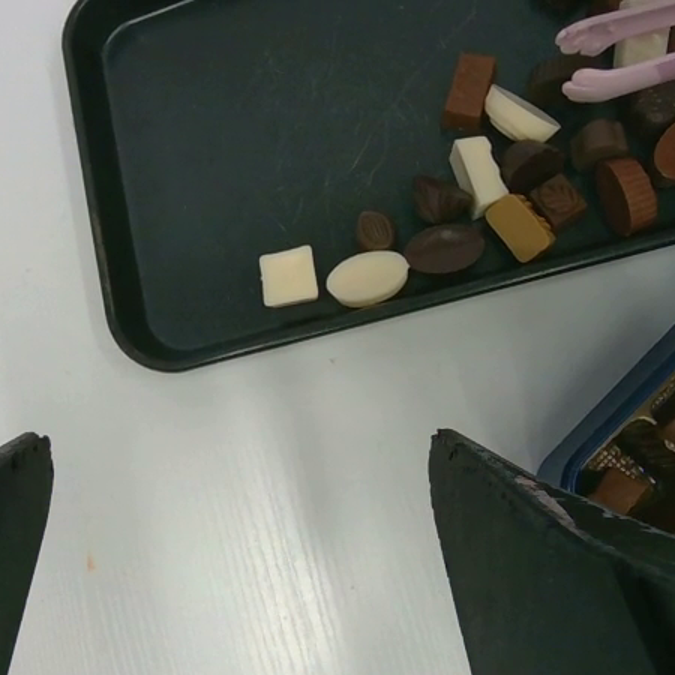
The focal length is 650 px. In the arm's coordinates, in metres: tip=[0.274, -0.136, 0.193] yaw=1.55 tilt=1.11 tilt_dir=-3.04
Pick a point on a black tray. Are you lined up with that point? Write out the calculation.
Black tray: pixel (257, 104)
Spot straight below the gripper: (331, 473)
Gap right in the picture ≈ -0.033 m
Gap up in the picture ≈ 0.205 m
Picture right, in the arm's axes = (cos(yaw), sin(yaw)) = (cos(1.55), sin(1.55)) = (0.021, 1.000)
Picture up, in the arm's axes = (-sin(yaw), cos(yaw)) = (-1.000, 0.021)
Move = gap right × picture right + gap up × picture up = -0.033 × (0.021, 1.000) + 0.205 × (-1.000, 0.021) = (-0.206, -0.029) m
New position = tip + move = (0.274, -0.136) + (-0.206, -0.029) = (0.068, -0.165) m
Distance to move = √((-0.206)² + (-0.029)²) = 0.208 m
Lined up (within 0.02 m)? 0.208 ≥ 0.02, so no
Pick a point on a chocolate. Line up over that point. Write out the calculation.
Chocolate: pixel (446, 248)
Spot straight below the gripper: (331, 473)
Gap right in the picture ≈ 0.062 m
Gap up in the picture ≈ 0.103 m
Picture right, in the arm's axes = (cos(yaw), sin(yaw)) = (cos(1.55), sin(1.55)) = (0.021, 1.000)
Picture up, in the arm's axes = (-sin(yaw), cos(yaw)) = (-1.000, 0.021)
Move = gap right × picture right + gap up × picture up = 0.062 × (0.021, 1.000) + 0.103 × (-1.000, 0.021) = (-0.102, 0.064) m
New position = tip + move = (0.274, -0.136) + (-0.102, 0.064) = (0.172, -0.072) m
Distance to move = √((-0.102)² + 0.064²) = 0.120 m
Lined up already (within 0.02 m)? 0.120 ≥ 0.02, so no
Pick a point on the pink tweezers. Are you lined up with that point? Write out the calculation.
Pink tweezers: pixel (600, 30)
Spot straight below the gripper: (331, 473)
Gap right in the picture ≈ 0.133 m
Gap up in the picture ≈ 0.191 m
Picture right, in the arm's axes = (cos(yaw), sin(yaw)) = (cos(1.55), sin(1.55)) = (0.021, 1.000)
Picture up, in the arm's axes = (-sin(yaw), cos(yaw)) = (-1.000, 0.021)
Move = gap right × picture right + gap up × picture up = 0.133 × (0.021, 1.000) + 0.191 × (-1.000, 0.021) = (-0.188, 0.137) m
New position = tip + move = (0.274, -0.136) + (-0.188, 0.137) = (0.086, 0.001) m
Distance to move = √((-0.188)² + 0.137²) = 0.233 m
Lined up (within 0.02 m)? 0.233 ≥ 0.02, so no
